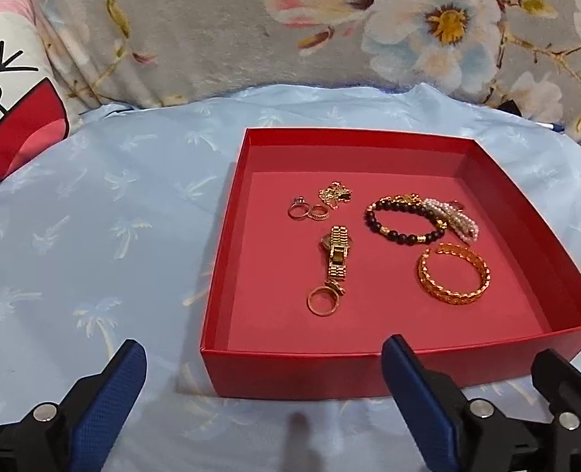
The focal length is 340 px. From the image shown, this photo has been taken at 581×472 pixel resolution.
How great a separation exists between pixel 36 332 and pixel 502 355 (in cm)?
29.2

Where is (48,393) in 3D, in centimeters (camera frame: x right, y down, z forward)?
(-14.3, 9.5, 15.2)

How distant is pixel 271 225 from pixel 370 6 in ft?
1.142

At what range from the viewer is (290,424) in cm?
15.6

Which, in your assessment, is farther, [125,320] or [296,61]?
[296,61]

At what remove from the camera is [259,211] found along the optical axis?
0.294m

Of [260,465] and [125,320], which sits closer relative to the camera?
[260,465]

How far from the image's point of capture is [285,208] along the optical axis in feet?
0.977

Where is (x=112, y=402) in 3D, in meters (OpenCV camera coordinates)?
(-0.047, 0.044, 0.075)

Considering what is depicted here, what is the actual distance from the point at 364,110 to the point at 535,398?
374mm

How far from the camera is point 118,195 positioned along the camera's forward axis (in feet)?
1.013

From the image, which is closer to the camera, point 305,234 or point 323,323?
point 323,323

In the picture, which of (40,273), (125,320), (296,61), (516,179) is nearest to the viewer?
(125,320)

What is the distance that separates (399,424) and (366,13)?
18.62 inches

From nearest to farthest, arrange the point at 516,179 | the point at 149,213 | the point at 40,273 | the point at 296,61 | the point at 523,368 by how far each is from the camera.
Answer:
the point at 523,368 → the point at 40,273 → the point at 149,213 → the point at 516,179 → the point at 296,61

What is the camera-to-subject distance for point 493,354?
14.7cm

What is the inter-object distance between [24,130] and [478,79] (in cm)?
68.1

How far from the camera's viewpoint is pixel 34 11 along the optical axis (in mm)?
374

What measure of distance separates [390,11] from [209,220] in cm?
37.9

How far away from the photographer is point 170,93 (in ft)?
1.609

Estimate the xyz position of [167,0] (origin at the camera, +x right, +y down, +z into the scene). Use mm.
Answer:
(-163, -332, 373)

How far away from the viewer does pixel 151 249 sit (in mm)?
255

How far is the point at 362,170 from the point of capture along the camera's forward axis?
1.124ft
